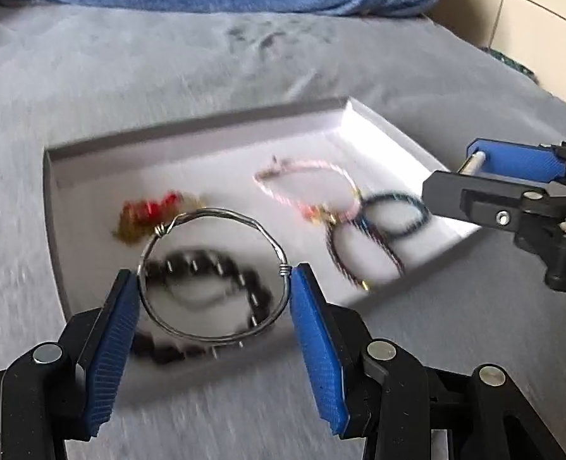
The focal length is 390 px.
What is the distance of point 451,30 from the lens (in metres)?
1.477

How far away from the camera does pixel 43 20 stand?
1.819 feet

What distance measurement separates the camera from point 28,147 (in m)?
0.291

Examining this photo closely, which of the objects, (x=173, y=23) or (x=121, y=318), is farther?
(x=173, y=23)

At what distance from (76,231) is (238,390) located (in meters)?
0.151

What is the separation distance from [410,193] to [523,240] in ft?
0.722

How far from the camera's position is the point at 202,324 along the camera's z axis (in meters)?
0.210

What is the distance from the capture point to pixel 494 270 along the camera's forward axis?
0.937 ft

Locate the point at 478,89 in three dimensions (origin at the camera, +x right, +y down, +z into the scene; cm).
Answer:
(36.9, -24.0, 61.9)

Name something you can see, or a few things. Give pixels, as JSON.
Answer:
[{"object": "grey tray", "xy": [55, 220]}, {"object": "silver wire bangle", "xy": [191, 215]}]

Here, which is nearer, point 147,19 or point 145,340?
point 145,340

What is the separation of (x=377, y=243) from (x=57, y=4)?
827 mm

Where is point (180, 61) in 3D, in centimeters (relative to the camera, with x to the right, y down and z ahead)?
(-13.2, -22.3, 46.8)

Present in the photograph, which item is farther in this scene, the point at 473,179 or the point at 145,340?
the point at 145,340

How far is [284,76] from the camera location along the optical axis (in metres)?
0.487

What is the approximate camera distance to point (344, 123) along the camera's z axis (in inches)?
15.21

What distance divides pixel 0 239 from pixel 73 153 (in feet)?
0.279

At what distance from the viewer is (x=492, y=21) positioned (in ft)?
4.181
